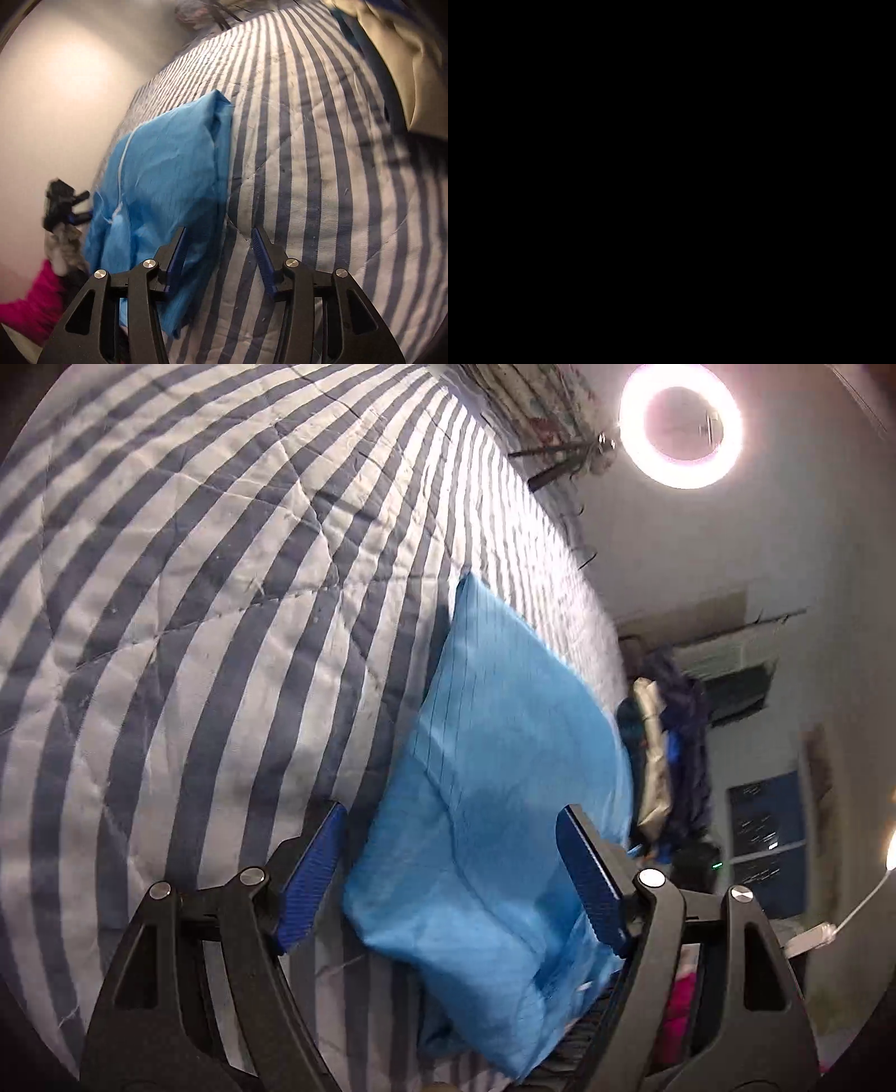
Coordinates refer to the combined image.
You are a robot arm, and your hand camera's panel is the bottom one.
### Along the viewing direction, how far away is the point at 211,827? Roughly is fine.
3 inches

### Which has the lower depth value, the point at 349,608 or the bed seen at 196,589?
the bed seen at 196,589

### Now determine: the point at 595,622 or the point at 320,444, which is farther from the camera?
the point at 595,622

